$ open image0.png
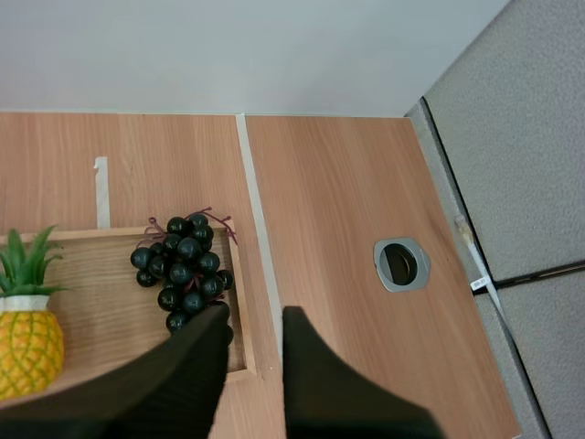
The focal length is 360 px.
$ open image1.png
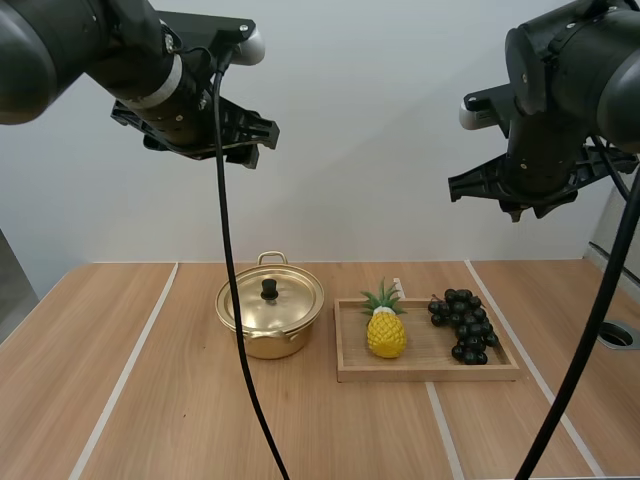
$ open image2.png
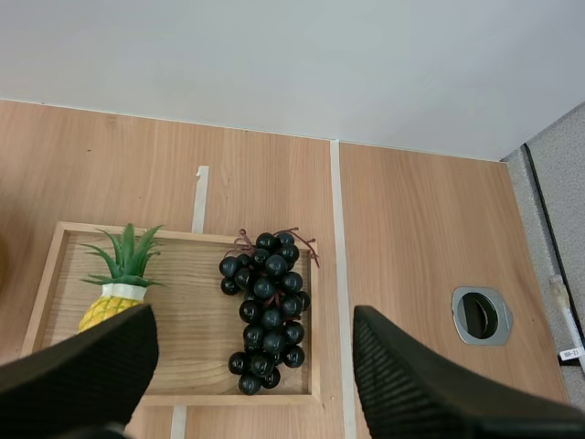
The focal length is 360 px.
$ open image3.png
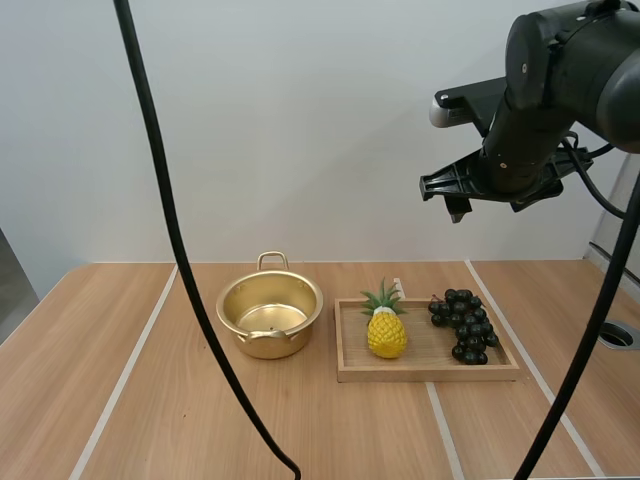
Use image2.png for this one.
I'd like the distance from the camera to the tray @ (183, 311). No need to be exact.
14 inches

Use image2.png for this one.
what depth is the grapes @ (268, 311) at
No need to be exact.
13 inches

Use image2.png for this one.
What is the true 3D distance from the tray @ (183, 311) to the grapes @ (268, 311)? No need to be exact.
4 inches

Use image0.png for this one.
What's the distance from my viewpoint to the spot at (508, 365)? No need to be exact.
17 inches

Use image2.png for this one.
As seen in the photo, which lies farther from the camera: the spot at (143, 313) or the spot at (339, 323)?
The spot at (339, 323)

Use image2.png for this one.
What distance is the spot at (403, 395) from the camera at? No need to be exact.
3 inches

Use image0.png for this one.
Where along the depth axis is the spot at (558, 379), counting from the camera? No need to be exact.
15 inches

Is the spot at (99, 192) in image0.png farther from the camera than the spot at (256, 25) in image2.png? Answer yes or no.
Yes

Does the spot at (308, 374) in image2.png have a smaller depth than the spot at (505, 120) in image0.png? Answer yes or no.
Yes

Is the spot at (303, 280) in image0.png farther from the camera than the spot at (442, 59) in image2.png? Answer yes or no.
Yes

